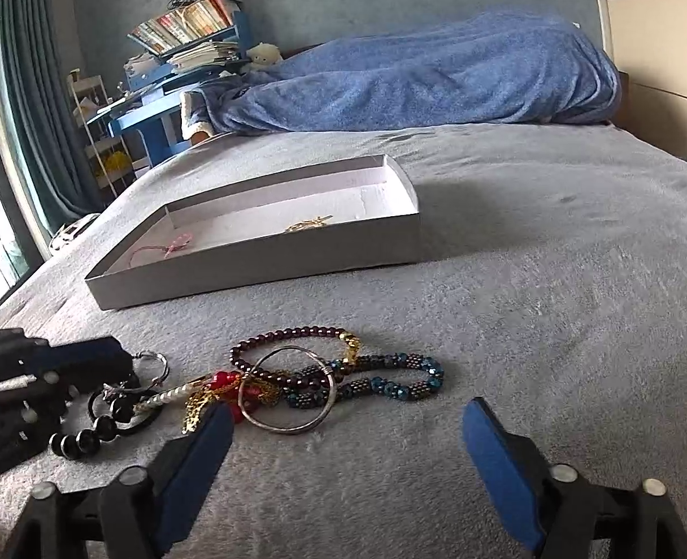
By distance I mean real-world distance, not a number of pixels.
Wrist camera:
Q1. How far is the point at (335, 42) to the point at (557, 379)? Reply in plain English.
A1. Roughly 137 cm in a straight line.

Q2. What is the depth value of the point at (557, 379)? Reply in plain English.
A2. That's 14 cm.

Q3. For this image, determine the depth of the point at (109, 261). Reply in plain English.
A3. Its depth is about 29 cm.

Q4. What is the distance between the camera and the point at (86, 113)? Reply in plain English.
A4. Somewhere near 155 cm.

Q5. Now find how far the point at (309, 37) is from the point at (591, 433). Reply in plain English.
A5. roughly 194 cm

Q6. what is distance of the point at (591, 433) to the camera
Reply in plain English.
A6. That's 11 cm.

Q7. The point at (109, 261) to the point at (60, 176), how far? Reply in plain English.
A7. Estimated: 193 cm.

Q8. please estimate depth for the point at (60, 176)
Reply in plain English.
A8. It's 146 cm away.

